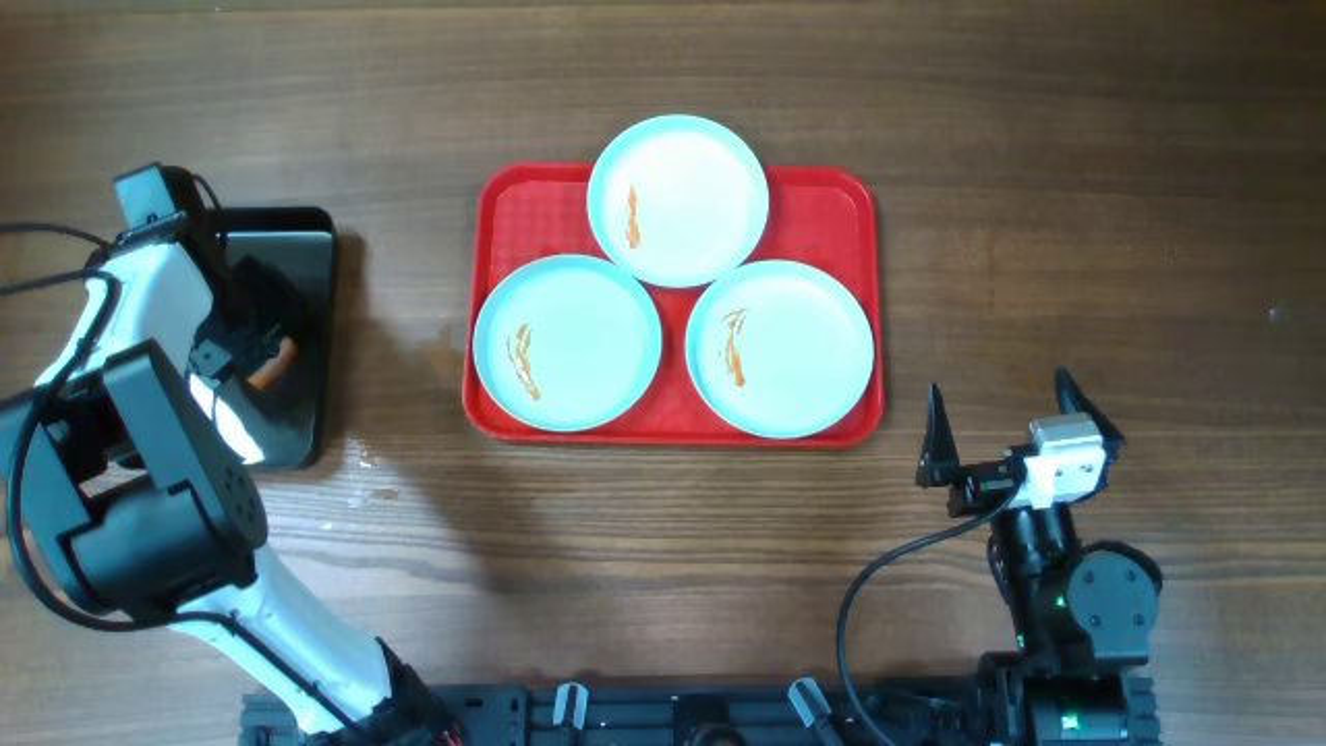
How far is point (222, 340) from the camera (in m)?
0.80
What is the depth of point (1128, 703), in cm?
63.4
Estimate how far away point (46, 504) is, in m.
0.48
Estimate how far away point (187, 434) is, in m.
0.48
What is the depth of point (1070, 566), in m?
0.60
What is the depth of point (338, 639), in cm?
64.7
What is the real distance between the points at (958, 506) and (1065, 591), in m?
0.12
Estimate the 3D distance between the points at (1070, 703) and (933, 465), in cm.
18.1
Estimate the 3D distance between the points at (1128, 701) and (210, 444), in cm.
59.8
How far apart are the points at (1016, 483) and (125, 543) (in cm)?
56.4
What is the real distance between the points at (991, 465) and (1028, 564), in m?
0.07
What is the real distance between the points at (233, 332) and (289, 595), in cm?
29.5
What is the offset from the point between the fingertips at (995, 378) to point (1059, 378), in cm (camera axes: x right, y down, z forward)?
4.8, 0.0, -0.7
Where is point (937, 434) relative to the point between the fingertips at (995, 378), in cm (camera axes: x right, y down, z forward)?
-5.7, 4.2, -3.8
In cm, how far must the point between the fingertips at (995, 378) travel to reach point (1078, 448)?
8.1
